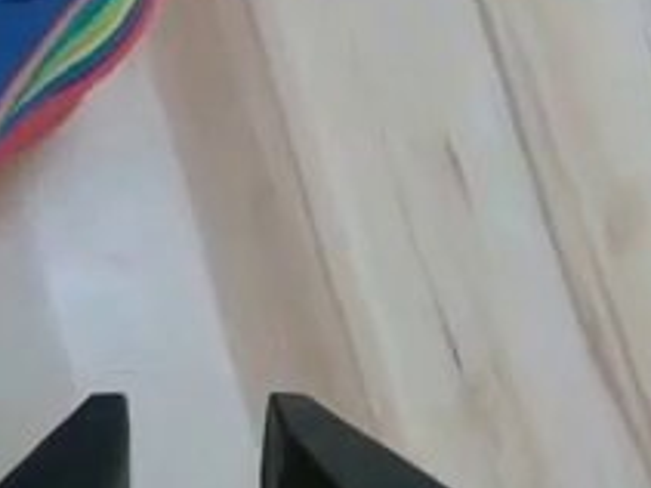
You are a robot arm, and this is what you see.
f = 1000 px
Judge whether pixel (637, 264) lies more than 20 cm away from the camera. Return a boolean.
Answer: true
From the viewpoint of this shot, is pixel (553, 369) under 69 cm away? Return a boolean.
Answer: true
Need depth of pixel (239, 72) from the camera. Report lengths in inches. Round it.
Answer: Somewhere near 12 in.
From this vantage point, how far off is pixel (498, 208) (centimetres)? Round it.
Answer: Estimated at 32 cm.
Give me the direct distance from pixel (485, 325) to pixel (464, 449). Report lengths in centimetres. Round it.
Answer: Roughly 4 cm in a straight line.
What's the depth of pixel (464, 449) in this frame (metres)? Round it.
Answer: The camera is 0.30 m from pixel (464, 449).
